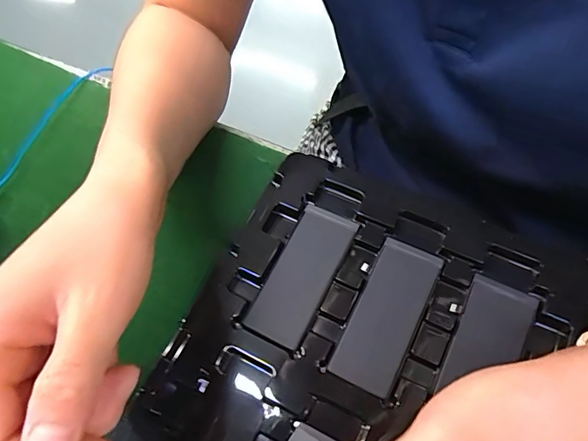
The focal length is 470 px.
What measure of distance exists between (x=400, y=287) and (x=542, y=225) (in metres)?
0.131

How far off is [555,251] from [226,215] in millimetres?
242

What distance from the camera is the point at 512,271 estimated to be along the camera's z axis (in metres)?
0.289

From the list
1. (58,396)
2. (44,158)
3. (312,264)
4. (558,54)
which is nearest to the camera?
(58,396)

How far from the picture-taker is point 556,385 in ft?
0.550

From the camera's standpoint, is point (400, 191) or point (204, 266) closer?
point (204, 266)

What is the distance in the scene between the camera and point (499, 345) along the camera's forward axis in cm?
26.7

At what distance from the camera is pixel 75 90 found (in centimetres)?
39.2

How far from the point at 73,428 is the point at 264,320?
141mm

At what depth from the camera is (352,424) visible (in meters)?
0.253

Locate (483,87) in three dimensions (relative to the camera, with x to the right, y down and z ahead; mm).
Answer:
(107, -75, 265)

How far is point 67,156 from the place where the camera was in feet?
1.284

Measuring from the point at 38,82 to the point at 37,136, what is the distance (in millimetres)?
92

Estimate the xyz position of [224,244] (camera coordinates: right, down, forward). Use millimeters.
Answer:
(-49, 17, 326)

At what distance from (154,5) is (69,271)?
0.265 m

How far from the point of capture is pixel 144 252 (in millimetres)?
197

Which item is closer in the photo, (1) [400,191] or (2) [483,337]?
(2) [483,337]

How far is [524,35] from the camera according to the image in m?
0.232

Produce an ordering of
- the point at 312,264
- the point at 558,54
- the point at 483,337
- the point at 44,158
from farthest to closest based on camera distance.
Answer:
the point at 44,158 > the point at 312,264 > the point at 483,337 > the point at 558,54

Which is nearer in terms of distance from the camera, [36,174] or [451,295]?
[451,295]

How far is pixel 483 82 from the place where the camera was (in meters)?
0.262

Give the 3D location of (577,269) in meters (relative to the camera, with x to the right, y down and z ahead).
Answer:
(0.212, 0.037, 0.351)

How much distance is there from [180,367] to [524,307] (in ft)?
0.675
